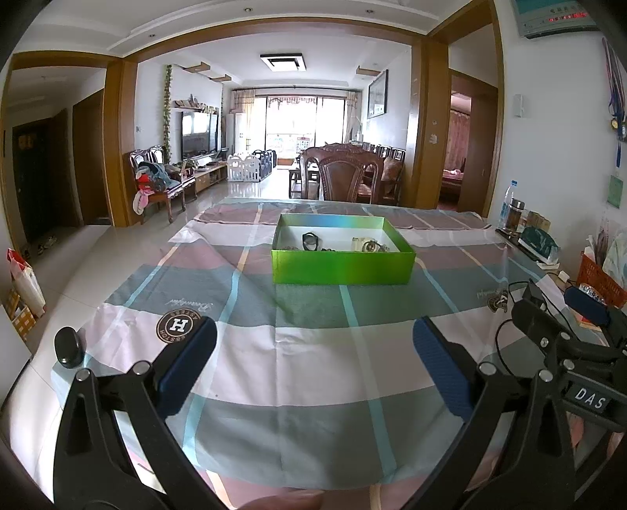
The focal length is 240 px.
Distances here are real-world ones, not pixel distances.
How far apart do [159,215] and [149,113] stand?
5.345 feet

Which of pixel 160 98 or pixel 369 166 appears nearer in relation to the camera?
pixel 369 166

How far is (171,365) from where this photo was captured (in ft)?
0.230

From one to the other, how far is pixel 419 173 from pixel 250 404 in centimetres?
254.1

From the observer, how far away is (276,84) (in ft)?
16.011

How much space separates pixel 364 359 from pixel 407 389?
2.96 inches

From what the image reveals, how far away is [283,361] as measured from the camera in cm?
29.4

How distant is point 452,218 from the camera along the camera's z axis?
0.894 meters

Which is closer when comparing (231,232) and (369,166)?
(231,232)

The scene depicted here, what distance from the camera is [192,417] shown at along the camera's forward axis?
198 mm

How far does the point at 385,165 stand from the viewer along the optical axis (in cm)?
292.4

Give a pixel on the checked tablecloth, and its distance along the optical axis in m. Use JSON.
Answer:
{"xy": [313, 353], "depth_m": 0.311}

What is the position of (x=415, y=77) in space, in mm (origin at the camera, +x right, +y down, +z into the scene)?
(1095, -1847, 1941)

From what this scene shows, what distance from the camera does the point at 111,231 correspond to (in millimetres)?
2430

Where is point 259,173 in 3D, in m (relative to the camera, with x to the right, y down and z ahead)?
(-1.158, -1.587, 4.829)

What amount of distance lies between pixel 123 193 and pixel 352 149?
9.743 ft

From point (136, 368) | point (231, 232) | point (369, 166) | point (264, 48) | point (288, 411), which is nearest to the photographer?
point (136, 368)

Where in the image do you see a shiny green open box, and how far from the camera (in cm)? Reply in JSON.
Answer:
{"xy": [343, 267], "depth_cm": 44.0}

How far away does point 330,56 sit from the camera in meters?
3.205
